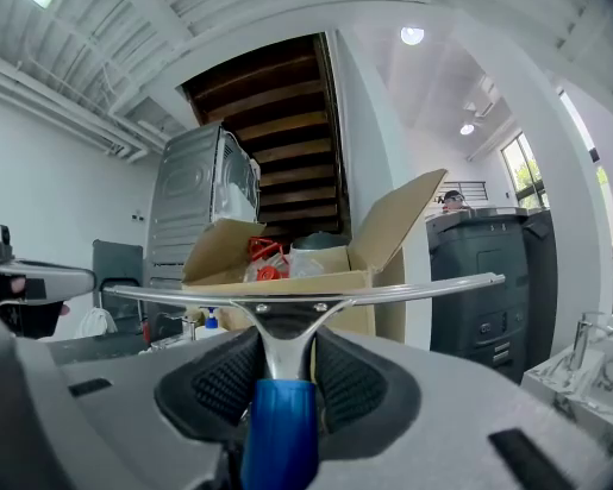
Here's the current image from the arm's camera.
Question: Can you tell me which is farther away, the surface at (141, 199) or the surface at (385, 129)? Return JSON.
Answer: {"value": "surface at (141, 199)"}

Question: how far away is the surface at (385, 129) from the surface at (374, 98)
Give it in millimetres. A rough figure will do. Return JSON.
Answer: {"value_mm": 182}

Question: Based on this photo, what's the distance between the surface at (283, 394) and the surface at (141, 199) (millimetres)? A rough figure will do. Return JSON.
Answer: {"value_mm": 2972}

Question: Which is nearer in depth, the surface at (232, 110) or the surface at (283, 394)? Return JSON.
Answer: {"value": "surface at (283, 394)"}

Question: Give me the range from the camera to the surface at (206, 195). Give it in millimetres. A rough figure will do. Return JSON.
Answer: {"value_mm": 792}

Question: The surface at (330, 207) — depth (millimetres)? A rough figure will do. Return JSON.
Answer: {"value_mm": 2274}

